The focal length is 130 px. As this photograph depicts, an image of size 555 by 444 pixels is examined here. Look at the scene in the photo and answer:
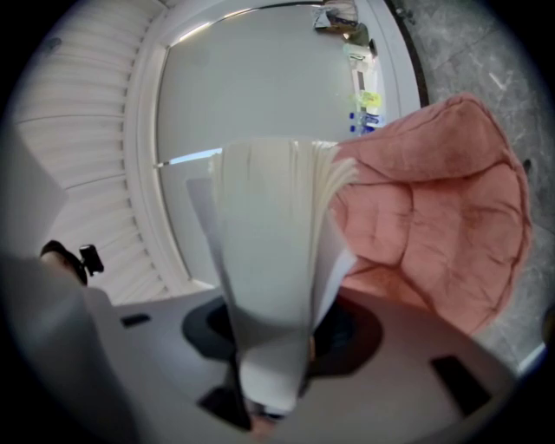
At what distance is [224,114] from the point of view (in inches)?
32.29

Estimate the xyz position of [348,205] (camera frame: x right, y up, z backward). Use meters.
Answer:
(0.306, 0.062, -0.552)

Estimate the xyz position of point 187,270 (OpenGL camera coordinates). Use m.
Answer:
(-1.412, -0.781, -1.660)

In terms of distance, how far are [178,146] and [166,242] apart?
1176 mm

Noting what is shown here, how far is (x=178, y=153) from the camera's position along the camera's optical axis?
3.338ft

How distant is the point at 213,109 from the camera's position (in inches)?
32.09

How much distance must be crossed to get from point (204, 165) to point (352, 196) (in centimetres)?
116.6

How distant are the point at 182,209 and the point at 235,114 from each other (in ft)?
3.639

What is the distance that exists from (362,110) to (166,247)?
2.373m

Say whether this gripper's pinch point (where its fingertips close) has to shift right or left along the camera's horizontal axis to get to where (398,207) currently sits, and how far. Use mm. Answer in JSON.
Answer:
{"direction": "right", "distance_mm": 441}

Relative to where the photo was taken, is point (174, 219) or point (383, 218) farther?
point (174, 219)

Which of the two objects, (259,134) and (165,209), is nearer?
(259,134)

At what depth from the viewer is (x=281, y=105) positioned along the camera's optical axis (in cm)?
73.2

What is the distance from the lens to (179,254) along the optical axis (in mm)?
1534

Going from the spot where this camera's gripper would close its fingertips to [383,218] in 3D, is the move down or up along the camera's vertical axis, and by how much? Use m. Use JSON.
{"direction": "up", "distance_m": 0.052}

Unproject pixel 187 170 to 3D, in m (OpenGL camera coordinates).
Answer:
(-0.900, 0.469, -1.063)

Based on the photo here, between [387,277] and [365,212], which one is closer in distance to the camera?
[387,277]

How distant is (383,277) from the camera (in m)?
0.369

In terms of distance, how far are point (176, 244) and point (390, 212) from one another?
2.160 meters

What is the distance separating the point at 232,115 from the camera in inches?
32.06

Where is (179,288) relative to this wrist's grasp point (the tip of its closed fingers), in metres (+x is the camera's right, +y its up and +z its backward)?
(-1.518, -1.001, -1.437)

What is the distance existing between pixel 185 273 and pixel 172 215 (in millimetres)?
921

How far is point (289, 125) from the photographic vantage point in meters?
0.777

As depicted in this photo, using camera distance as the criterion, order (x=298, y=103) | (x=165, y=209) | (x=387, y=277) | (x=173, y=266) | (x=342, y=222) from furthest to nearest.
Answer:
(x=173, y=266), (x=165, y=209), (x=298, y=103), (x=342, y=222), (x=387, y=277)

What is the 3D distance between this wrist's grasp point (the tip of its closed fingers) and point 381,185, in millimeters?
531

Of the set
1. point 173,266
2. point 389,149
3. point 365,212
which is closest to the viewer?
point 389,149

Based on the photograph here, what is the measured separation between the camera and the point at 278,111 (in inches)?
29.61
